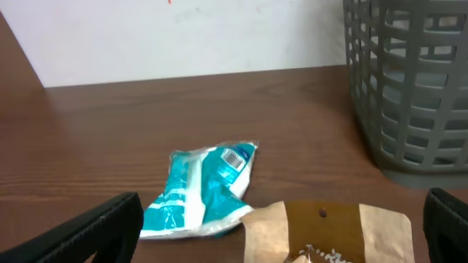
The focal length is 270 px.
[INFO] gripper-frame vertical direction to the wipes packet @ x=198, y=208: Down.
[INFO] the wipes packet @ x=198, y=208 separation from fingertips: 18.6 cm.
